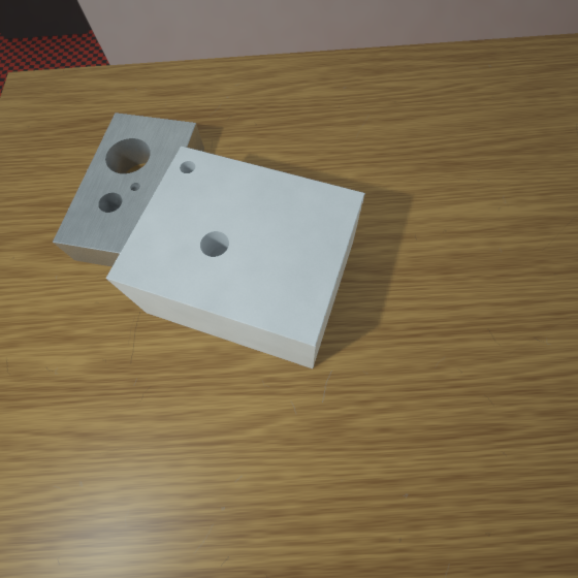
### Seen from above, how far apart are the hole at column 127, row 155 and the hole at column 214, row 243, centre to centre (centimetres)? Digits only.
13.5

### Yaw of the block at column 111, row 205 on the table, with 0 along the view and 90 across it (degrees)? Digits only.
16

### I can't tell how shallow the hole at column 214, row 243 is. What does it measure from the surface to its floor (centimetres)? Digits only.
2.2

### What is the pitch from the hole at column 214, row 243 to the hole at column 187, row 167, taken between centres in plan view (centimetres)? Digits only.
6.5

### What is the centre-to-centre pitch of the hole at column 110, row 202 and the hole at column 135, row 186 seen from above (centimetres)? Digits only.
2.3

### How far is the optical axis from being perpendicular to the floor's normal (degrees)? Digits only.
67

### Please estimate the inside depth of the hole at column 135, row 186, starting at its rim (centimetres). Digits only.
0.5

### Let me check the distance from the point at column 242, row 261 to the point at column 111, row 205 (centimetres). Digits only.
14.9

